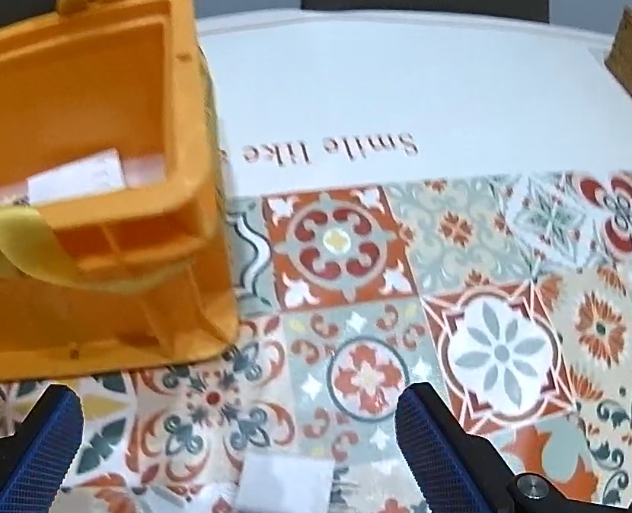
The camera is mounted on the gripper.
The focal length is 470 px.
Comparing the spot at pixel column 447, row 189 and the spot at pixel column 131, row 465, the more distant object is the spot at pixel column 447, row 189.
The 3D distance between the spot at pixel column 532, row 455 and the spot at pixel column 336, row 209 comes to 9 inches.
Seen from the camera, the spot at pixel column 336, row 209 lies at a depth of 14 inches.
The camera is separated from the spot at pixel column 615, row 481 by 9 inches.
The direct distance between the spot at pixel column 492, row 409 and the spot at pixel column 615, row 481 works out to 4 inches.
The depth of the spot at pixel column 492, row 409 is 11 inches.
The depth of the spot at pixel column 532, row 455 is 10 inches.
